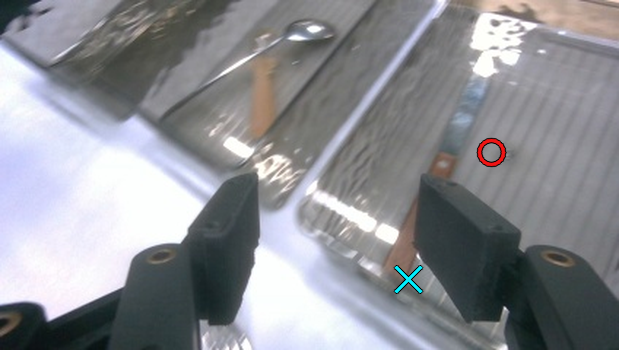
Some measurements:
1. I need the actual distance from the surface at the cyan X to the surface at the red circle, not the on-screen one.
My estimate is 11 cm.
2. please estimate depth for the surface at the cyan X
Roughly 20 cm.
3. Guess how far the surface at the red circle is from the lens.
That's 23 cm.
